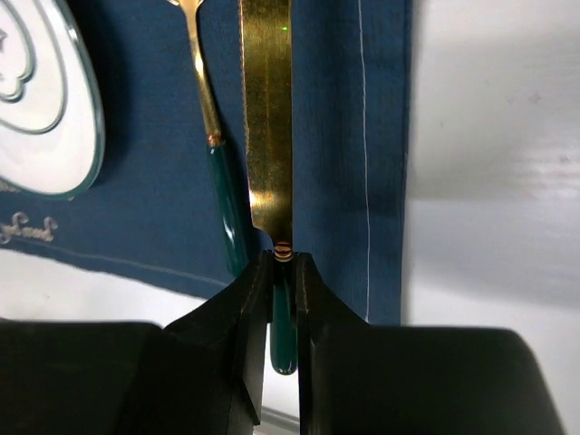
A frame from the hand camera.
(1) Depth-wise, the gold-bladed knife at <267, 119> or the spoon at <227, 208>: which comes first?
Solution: the gold-bladed knife
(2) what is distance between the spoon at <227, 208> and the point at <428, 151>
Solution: 9.8 centimetres
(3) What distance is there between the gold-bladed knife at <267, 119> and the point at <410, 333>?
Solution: 8.7 centimetres
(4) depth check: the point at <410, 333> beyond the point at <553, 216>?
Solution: no
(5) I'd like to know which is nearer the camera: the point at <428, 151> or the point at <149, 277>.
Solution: the point at <428, 151>
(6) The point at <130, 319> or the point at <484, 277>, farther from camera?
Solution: the point at <130, 319>
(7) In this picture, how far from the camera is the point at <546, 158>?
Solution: 12.0 centimetres
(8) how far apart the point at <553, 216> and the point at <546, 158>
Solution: 2.4 centimetres
